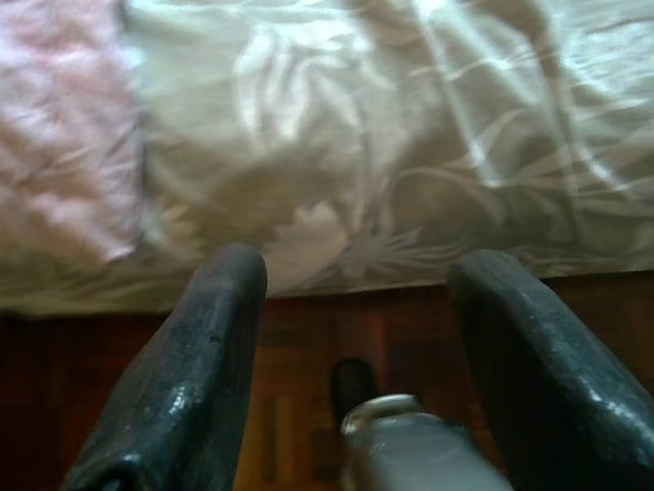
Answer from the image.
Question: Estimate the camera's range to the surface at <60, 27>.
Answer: Roughly 25.6 centimetres

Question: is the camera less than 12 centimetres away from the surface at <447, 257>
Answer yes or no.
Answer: No

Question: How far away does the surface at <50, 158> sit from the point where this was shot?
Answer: Roughly 24.2 centimetres

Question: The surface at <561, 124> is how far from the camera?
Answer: Roughly 27.0 centimetres

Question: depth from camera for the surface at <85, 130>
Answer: Roughly 24.5 centimetres

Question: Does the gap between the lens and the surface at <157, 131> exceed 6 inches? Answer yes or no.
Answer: Yes

